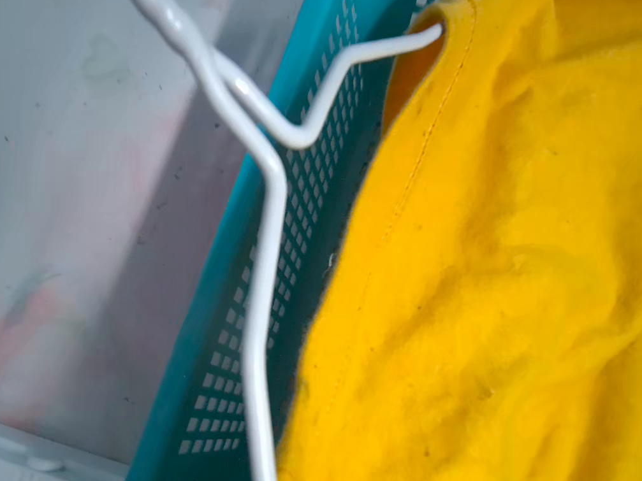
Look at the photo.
[request] Depth to the surface at x=493, y=100, please.
[reply] 0.201 m, roughly.
[request] In the actual world, the surface at x=493, y=100 is how far from the surface at x=187, y=459?
[reply] Roughly 0.200 m in a straight line.
[request] Which is at a greater distance from the camera, the surface at x=55, y=415 or the surface at x=412, y=441?
[reply] Farther: the surface at x=55, y=415
